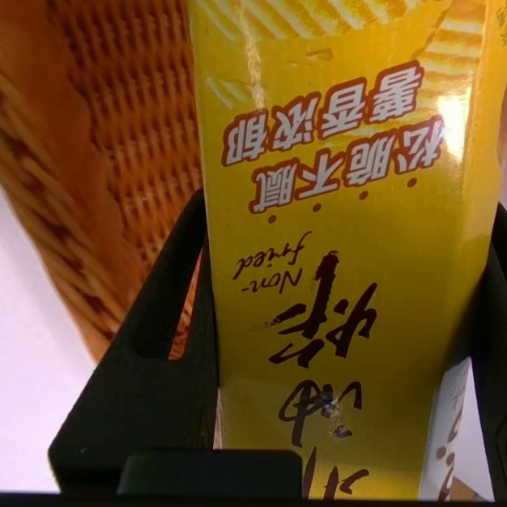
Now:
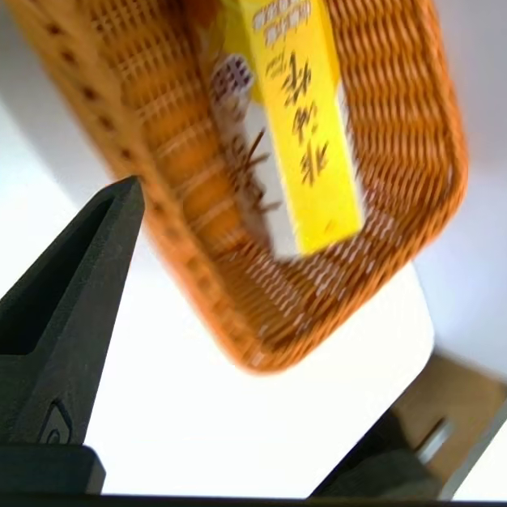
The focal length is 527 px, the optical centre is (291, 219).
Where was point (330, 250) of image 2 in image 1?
hidden
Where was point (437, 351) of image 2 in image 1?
hidden
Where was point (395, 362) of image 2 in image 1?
hidden
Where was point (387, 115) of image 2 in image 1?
hidden
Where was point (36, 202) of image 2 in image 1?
out of view
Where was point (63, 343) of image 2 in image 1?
on the gripper
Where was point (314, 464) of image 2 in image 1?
out of view
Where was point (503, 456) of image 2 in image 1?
out of view
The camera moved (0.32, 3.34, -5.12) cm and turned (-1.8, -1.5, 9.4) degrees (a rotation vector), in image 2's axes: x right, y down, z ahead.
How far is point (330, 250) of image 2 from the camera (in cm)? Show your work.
Same point in image 1: hidden, so can't triangulate
Depth by eye ≈ 31.6 cm
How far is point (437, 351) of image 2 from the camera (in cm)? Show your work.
Same point in image 1: hidden, so can't triangulate
Depth by eye ≈ 52.4 cm
